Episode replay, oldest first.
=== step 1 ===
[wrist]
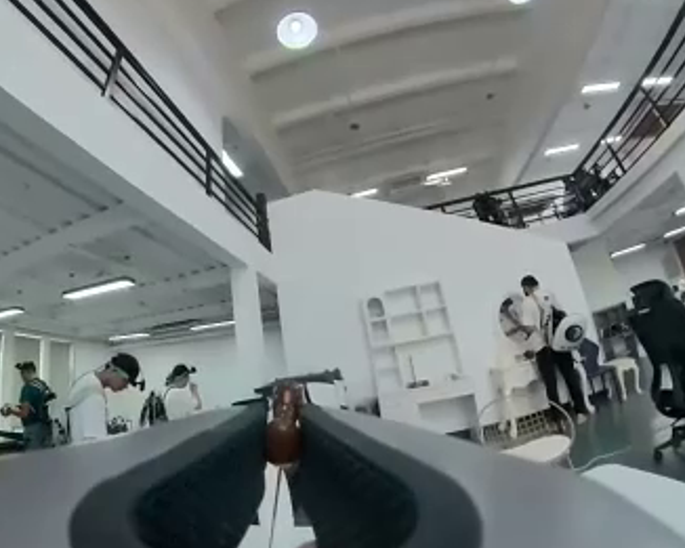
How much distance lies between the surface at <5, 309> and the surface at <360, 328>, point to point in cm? 554
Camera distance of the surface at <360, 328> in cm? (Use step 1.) 413
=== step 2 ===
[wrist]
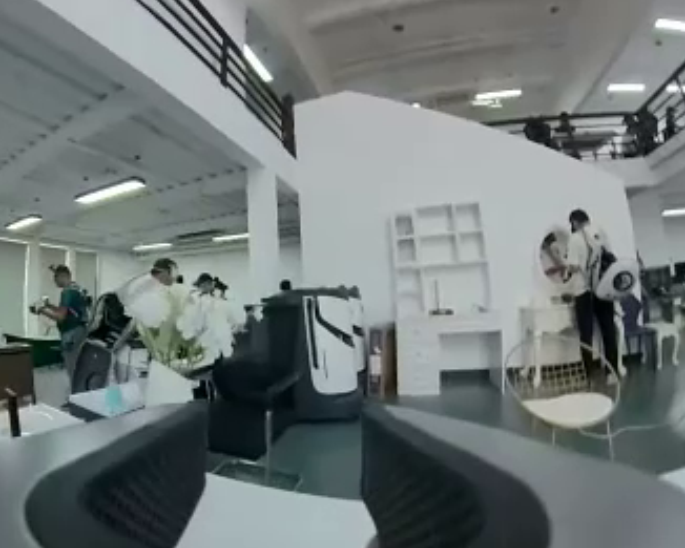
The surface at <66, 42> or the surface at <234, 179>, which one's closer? surface at <66, 42>
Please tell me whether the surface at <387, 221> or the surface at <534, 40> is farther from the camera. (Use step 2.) surface at <534, 40>
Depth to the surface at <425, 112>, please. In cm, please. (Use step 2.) 380
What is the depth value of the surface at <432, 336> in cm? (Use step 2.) 317
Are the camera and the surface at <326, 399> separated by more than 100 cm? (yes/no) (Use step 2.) Yes.
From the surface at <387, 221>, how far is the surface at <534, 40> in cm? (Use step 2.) 663
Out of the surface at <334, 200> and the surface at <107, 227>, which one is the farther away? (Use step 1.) surface at <334, 200>
